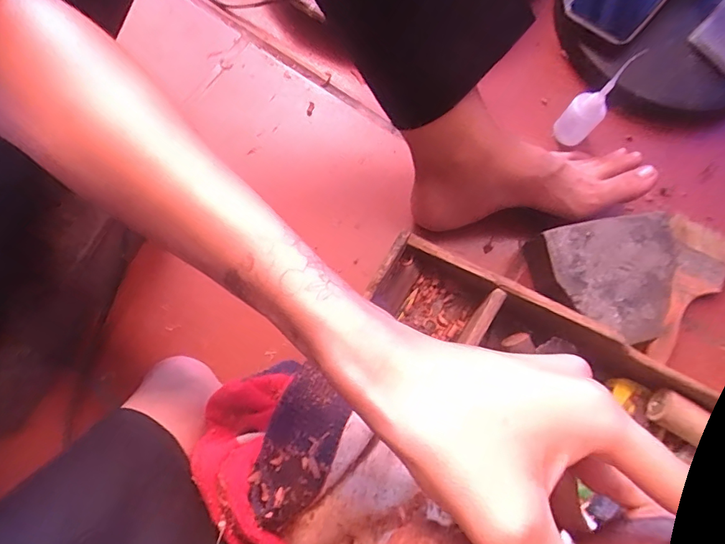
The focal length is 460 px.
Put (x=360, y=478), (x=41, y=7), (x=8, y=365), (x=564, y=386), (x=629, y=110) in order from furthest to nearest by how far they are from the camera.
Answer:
(x=629, y=110), (x=8, y=365), (x=360, y=478), (x=41, y=7), (x=564, y=386)

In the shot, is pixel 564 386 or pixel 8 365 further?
pixel 8 365

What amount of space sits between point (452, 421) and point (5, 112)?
9.17 inches

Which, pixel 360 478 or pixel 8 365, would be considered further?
pixel 8 365

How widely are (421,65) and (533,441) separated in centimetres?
41.3

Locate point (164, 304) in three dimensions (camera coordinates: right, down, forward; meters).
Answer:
(-0.206, 0.033, 0.480)

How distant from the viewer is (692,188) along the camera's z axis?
1.638 ft

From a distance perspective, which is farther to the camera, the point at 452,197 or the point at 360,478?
the point at 452,197

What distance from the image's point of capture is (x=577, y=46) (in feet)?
1.603

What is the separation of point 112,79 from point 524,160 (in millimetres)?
320

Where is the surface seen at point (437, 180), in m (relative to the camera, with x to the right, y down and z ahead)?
(0.070, -0.087, 0.436)

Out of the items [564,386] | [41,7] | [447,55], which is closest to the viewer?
[564,386]

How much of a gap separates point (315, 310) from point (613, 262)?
0.341m

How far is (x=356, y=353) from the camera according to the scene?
7.12 inches

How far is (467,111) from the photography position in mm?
366

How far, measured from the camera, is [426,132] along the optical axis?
39.1 cm

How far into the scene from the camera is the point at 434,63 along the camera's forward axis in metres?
0.464

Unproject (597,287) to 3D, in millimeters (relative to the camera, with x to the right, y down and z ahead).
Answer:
(213, 14, 419)

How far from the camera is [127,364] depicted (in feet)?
1.573

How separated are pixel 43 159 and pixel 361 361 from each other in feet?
0.578

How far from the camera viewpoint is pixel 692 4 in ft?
1.545

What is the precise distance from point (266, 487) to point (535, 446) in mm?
173

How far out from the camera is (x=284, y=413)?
12.07 inches
